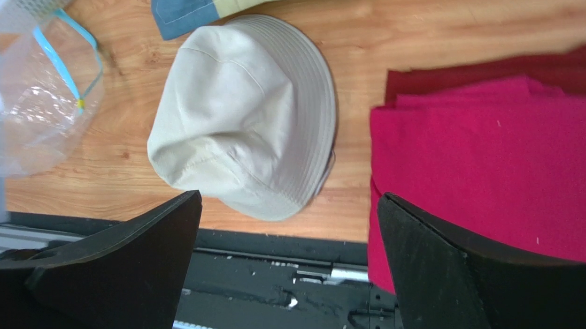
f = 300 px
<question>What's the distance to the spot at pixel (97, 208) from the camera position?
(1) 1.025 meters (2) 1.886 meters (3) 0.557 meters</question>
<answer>(3) 0.557 meters</answer>
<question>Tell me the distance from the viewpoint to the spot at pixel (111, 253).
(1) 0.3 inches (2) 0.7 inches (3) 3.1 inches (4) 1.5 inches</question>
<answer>(3) 3.1 inches</answer>
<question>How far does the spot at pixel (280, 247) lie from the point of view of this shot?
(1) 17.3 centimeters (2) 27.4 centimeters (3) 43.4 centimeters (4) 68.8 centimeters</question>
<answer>(3) 43.4 centimeters</answer>
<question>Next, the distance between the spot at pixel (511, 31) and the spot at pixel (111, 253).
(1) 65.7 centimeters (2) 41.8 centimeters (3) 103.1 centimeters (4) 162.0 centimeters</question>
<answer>(2) 41.8 centimeters</answer>
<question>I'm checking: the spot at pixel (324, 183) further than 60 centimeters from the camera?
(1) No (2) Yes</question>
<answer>(1) No</answer>
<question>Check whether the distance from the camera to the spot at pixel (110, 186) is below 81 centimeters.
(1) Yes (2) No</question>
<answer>(1) Yes</answer>
